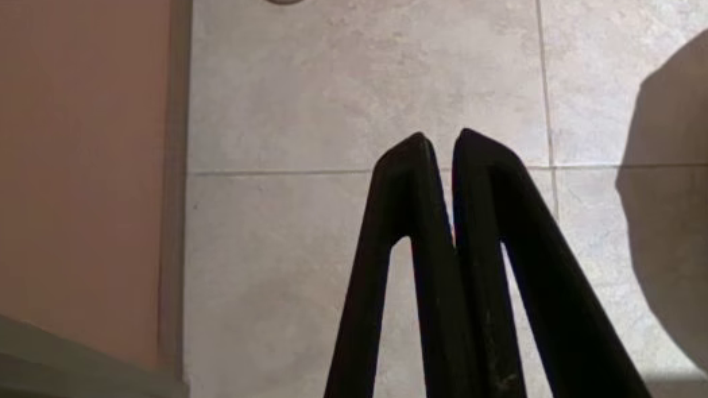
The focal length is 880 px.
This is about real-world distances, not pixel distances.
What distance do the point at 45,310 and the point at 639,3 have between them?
1.935ft

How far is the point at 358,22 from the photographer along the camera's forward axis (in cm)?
76.3

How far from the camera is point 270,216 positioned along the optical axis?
71.6 centimetres

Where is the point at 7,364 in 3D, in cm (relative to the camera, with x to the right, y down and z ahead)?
(-12.3, 5.9, 31.0)

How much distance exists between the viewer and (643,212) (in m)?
0.713

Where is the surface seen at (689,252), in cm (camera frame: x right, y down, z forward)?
(27.1, 4.4, 70.3)

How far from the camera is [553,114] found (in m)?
0.738

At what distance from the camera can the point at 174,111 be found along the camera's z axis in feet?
2.228

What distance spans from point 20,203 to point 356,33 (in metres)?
0.452

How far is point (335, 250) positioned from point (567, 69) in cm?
25.3

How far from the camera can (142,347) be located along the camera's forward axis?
553 mm

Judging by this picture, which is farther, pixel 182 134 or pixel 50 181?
pixel 182 134

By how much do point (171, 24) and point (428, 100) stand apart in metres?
0.219

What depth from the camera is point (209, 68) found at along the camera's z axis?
753 mm

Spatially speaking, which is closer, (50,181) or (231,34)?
(50,181)

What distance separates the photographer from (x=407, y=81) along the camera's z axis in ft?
2.452

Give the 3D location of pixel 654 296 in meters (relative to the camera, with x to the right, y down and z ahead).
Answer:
(0.239, 0.077, 0.694)

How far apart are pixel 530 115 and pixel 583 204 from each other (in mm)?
87

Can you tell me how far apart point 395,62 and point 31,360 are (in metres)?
0.487

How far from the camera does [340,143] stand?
2.402ft
